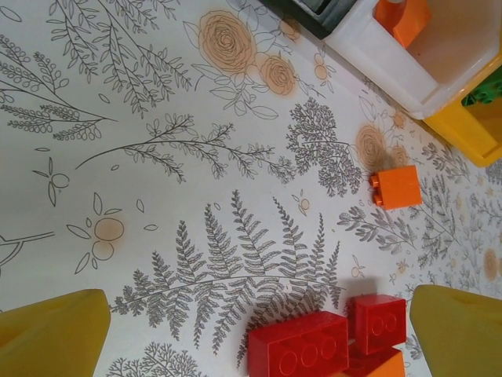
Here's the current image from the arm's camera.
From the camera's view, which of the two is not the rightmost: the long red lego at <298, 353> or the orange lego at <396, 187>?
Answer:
The long red lego
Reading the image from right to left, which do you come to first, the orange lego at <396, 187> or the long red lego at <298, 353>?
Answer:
The orange lego
